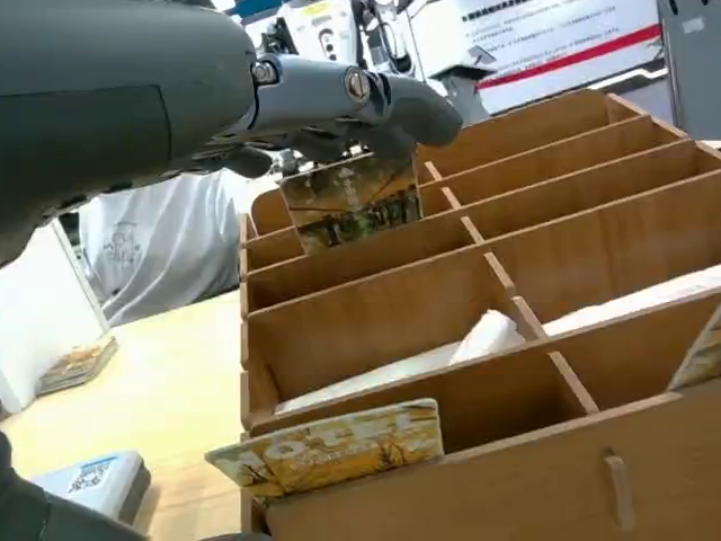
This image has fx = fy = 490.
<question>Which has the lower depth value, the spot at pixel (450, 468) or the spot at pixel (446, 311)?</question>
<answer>the spot at pixel (450, 468)</answer>
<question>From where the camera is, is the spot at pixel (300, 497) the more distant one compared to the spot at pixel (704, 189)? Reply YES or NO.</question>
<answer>NO</answer>
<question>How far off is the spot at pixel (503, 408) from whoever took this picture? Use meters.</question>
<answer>approximately 0.137 metres</answer>
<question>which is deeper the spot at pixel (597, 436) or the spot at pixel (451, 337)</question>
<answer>the spot at pixel (451, 337)</answer>
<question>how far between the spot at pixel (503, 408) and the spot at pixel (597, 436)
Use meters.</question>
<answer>approximately 0.027 metres</answer>
